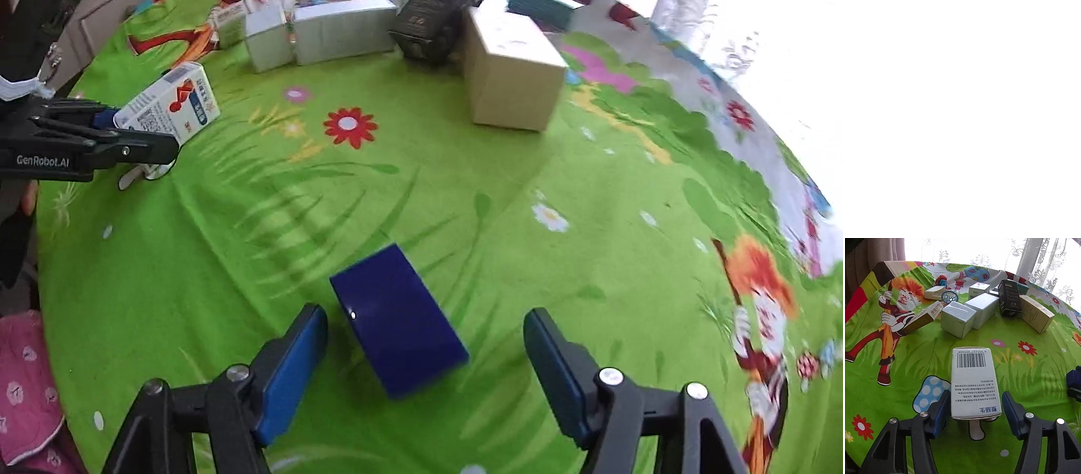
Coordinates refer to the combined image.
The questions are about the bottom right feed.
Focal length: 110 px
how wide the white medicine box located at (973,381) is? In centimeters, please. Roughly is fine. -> About 4 centimeters across.
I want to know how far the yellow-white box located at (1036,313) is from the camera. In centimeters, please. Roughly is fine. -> Around 19 centimeters.
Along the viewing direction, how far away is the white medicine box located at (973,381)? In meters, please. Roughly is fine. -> The camera is 0.09 meters from the white medicine box located at (973,381).
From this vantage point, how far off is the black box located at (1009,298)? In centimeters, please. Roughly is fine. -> Depth: 19 centimeters.
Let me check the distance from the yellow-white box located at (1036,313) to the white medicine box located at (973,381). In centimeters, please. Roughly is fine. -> It's about 20 centimeters.
